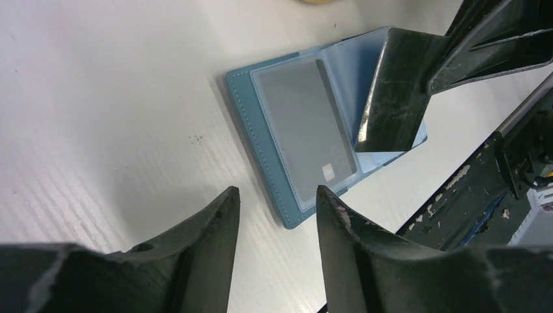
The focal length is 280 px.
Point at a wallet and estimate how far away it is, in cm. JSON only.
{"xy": [298, 92], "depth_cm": 18.5}
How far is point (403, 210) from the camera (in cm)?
24.2
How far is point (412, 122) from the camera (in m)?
0.208
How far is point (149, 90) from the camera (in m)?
0.149
